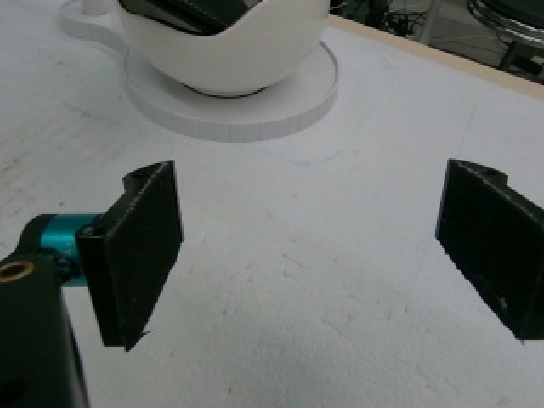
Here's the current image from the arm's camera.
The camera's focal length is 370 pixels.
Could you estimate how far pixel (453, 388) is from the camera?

6.1 in

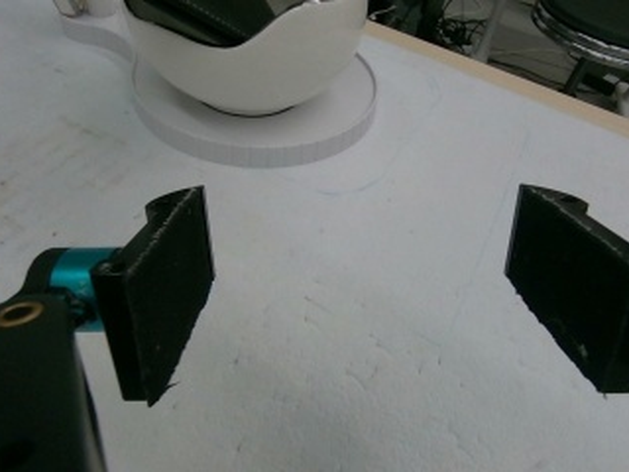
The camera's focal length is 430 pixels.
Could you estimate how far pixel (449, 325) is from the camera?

7.7 in

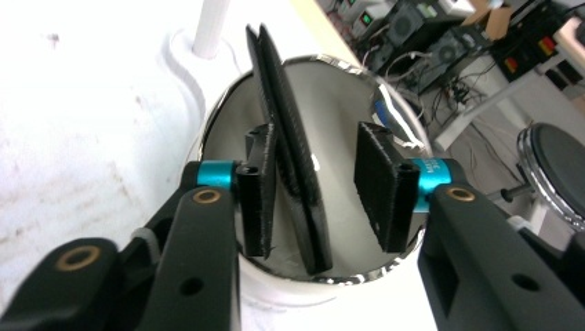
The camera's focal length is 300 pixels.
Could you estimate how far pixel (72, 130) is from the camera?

7.8 in

